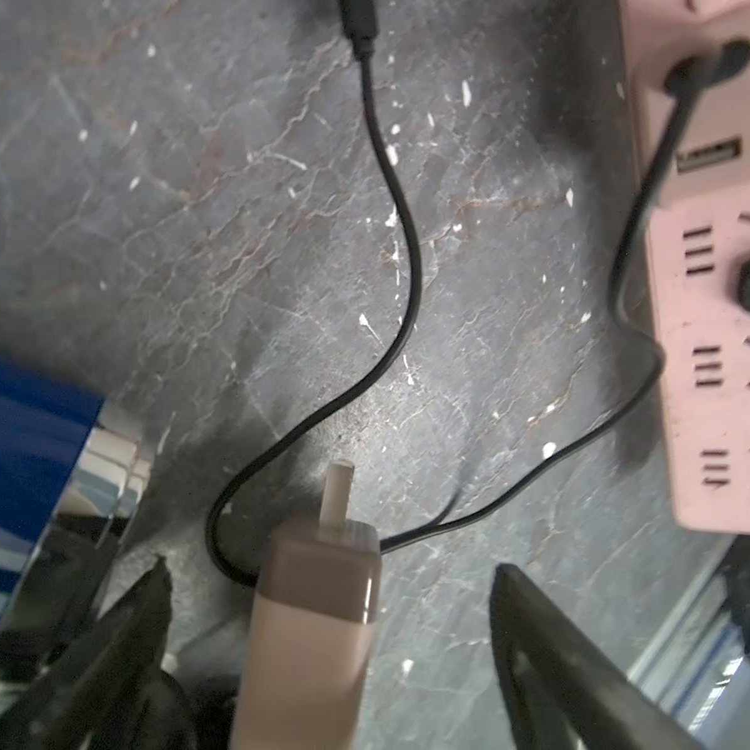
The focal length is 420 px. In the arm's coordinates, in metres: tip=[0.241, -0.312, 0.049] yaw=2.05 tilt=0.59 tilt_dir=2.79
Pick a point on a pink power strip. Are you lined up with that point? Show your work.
Pink power strip: pixel (741, 368)
Where the gripper would land: (329, 595)
Gap right in the image ≈ 0.165 m
Gap up in the image ≈ 0.040 m
Image right, in the arm's axes = (cos(yaw), sin(yaw)) = (cos(2.05), sin(2.05)) = (-0.461, 0.887)
Image up, in the arm's axes = (-sin(yaw), cos(yaw)) = (-0.887, -0.461)
Move = gap right × image right + gap up × image up = 0.165 × (-0.461, 0.887) + 0.040 × (-0.887, -0.461) = (-0.112, 0.128) m
New position = tip + move = (0.241, -0.312) + (-0.112, 0.128) = (0.129, -0.184) m
Length of the move = √((-0.112)² + 0.128²) = 0.170 m
Lined up (within 0.02 m)? 0.170 ≥ 0.02, so no
